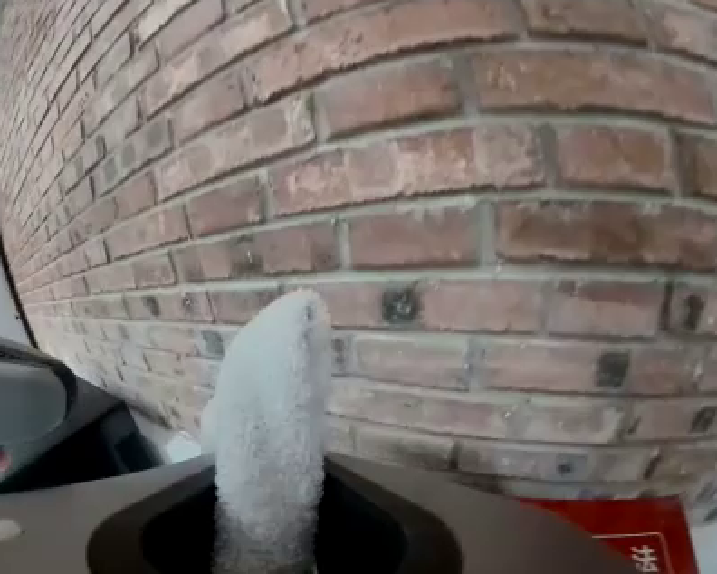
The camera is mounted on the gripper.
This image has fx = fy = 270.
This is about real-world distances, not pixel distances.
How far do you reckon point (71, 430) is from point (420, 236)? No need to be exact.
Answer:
About 632 mm.
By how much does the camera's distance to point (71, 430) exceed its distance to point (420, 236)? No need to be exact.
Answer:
The gap is 41 mm.
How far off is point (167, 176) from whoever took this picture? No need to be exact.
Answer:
I'd estimate 284 mm.
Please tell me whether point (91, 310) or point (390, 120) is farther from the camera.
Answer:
point (91, 310)
